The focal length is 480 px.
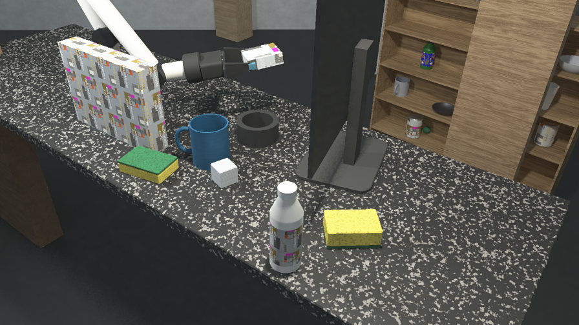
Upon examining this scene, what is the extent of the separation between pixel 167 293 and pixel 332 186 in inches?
41.60

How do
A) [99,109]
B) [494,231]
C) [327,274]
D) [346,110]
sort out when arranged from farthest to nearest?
[99,109], [346,110], [494,231], [327,274]

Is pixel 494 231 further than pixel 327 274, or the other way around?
pixel 494 231

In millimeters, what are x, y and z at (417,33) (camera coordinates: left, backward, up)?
(-574, -2137, 580)

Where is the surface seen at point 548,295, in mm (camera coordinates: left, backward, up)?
(-992, -1821, -509)

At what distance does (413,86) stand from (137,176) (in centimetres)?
174.8

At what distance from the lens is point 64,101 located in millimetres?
1303

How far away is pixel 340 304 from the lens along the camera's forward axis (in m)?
0.755

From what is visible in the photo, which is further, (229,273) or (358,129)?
(229,273)

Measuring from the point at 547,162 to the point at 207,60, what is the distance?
1691 mm

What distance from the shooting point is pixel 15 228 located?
6.770 feet

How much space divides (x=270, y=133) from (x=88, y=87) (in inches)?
17.37

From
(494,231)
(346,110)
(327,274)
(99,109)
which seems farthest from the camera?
(99,109)

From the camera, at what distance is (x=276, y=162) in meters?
1.079

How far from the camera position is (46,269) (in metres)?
1.873

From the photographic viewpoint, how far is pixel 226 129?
1020 mm

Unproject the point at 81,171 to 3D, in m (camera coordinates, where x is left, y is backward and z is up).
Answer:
(0.471, -1.074, -0.021)

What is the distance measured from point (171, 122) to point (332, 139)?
49.3 cm

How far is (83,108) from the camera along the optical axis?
1.175 meters

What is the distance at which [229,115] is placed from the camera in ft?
4.122

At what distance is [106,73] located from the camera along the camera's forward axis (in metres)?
1.044

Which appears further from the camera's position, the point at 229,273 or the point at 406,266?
the point at 229,273

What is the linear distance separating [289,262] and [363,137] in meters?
0.468
